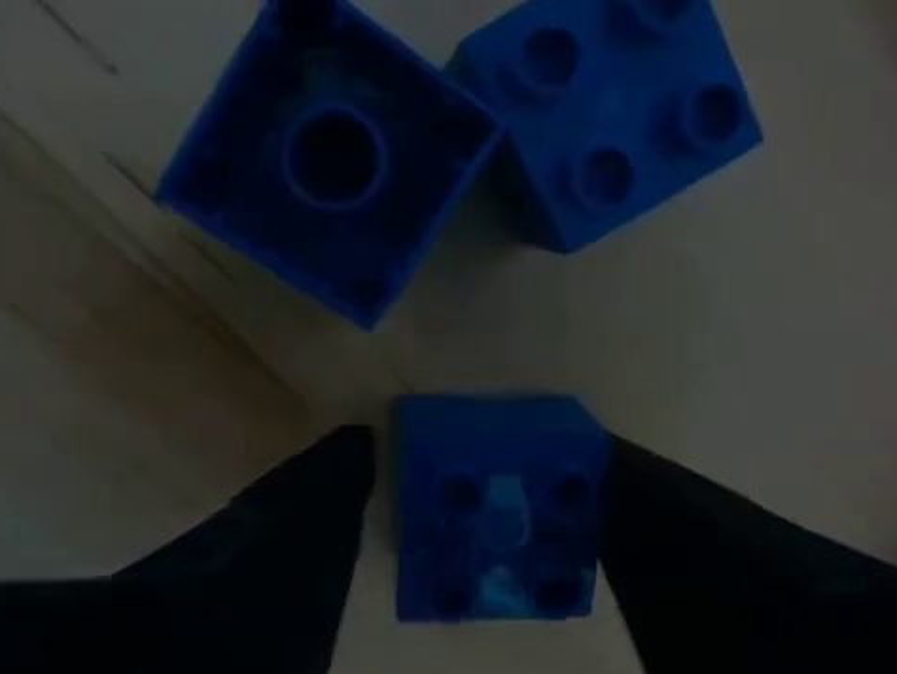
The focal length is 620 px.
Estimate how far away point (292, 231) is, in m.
0.067
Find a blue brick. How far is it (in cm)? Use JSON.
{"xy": [491, 506], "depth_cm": 8.6}
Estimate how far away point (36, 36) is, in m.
0.079
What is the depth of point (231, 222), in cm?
6.6
